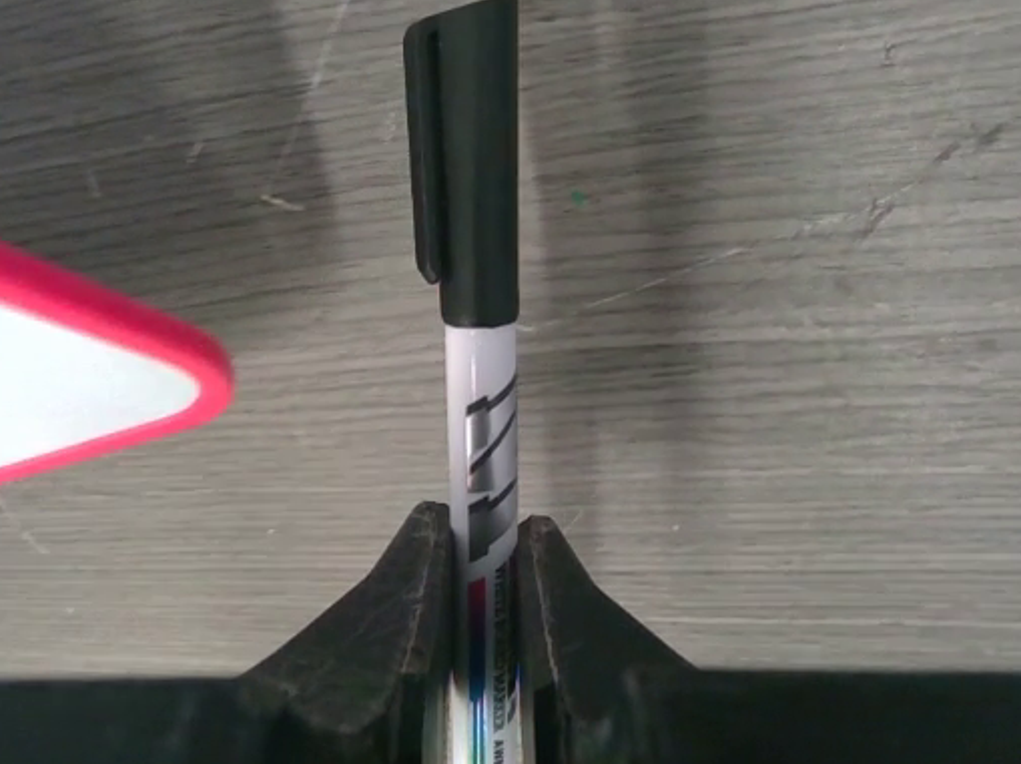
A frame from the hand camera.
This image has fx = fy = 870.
<question>How long is it, the black marker cap located at (460, 45)? Tell me briefly.</question>
<answer>Taking its longest dimension, the black marker cap located at (460, 45) measures about 3.9 centimetres.</answer>
